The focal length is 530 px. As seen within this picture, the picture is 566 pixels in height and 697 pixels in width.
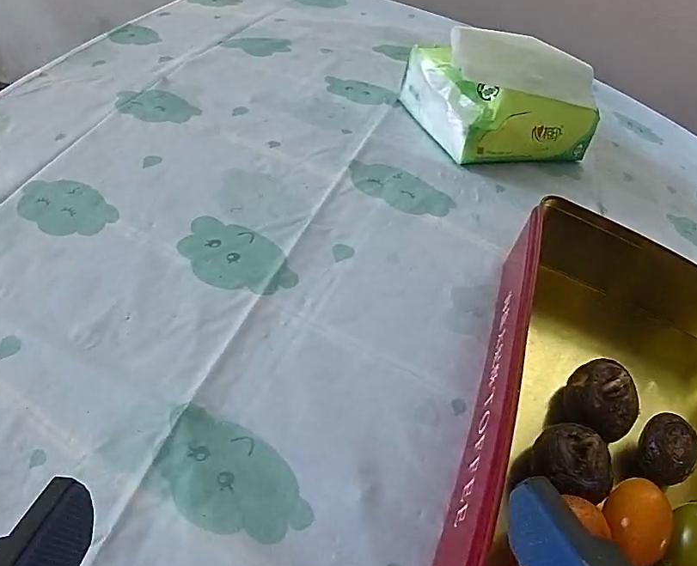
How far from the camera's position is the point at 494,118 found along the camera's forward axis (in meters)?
0.342

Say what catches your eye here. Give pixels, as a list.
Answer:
- tin (475, 463)

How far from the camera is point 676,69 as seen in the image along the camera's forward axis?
2.268 ft

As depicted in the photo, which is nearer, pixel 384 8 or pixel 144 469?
pixel 144 469

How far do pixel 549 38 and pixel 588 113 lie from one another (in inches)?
19.31

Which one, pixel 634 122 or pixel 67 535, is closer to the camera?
pixel 67 535

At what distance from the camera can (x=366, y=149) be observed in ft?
1.161

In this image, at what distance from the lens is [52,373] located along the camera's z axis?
0.200 meters

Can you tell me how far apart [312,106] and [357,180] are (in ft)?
0.313

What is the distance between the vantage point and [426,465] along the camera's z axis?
0.677 feet

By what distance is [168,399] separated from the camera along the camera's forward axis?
20.3 cm

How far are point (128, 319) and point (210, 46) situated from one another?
0.317 metres

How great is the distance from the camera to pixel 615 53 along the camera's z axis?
72.2 cm

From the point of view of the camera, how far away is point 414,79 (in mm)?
383

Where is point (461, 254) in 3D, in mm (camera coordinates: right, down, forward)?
(64, -17, 298)

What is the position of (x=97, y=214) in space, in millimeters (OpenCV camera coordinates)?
(-138, -41, 269)

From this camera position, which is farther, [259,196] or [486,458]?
[259,196]

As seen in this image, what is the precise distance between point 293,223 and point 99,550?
193 millimetres
